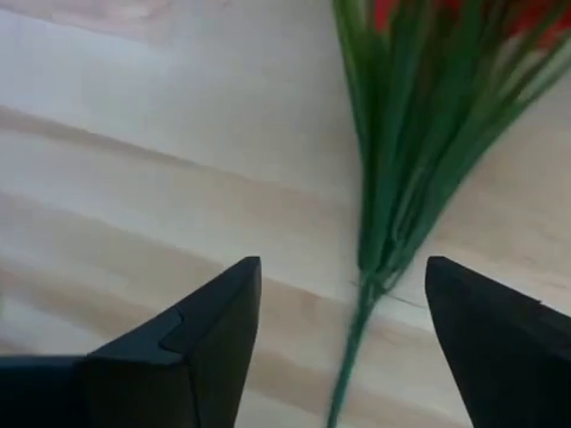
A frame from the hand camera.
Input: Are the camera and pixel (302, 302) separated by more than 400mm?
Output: No
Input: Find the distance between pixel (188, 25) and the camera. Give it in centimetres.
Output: 14.9cm
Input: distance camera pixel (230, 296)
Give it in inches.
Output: 3.1in
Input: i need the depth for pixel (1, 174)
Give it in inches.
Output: 8.5in
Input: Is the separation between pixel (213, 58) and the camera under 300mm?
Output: Yes
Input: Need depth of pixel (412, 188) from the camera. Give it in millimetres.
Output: 132mm
